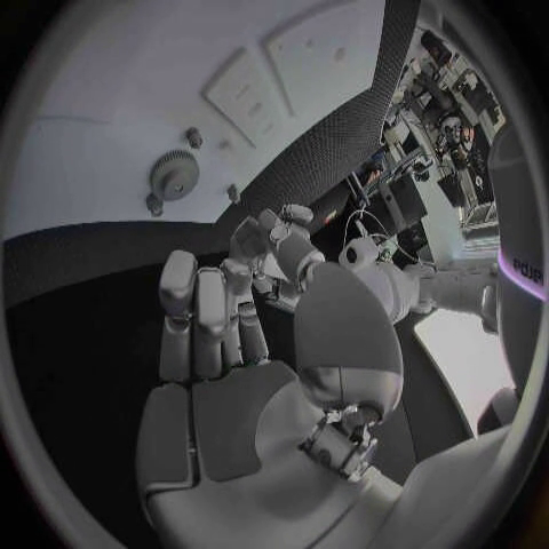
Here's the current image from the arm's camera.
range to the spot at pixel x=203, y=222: 11.5 inches
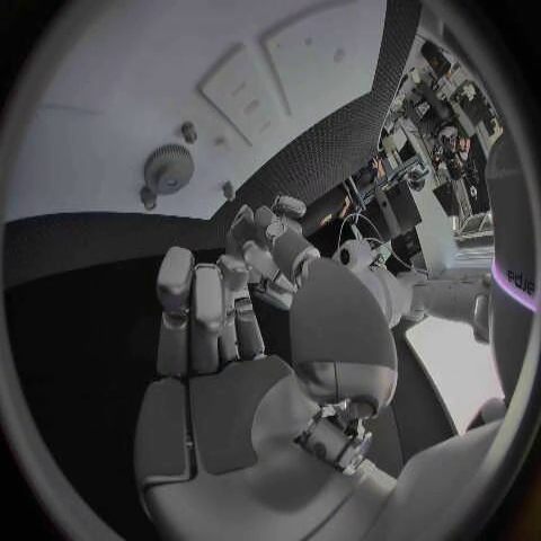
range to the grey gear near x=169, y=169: 5.2 inches
